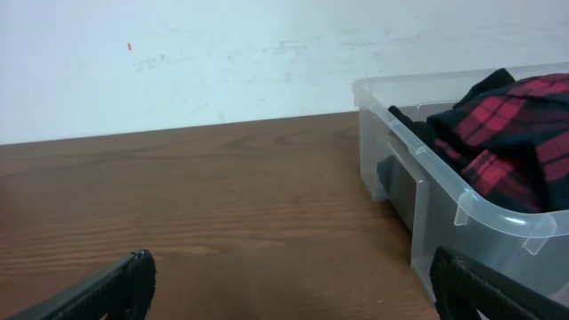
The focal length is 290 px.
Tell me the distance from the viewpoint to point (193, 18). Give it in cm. Around 51.2 centimetres
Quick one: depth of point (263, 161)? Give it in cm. Around 47.2 centimetres
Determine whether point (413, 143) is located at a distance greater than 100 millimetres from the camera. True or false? True
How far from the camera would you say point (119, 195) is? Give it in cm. Around 41.5 centimetres
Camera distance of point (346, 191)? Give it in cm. Around 39.3 centimetres
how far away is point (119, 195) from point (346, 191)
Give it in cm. Around 32.2 centimetres
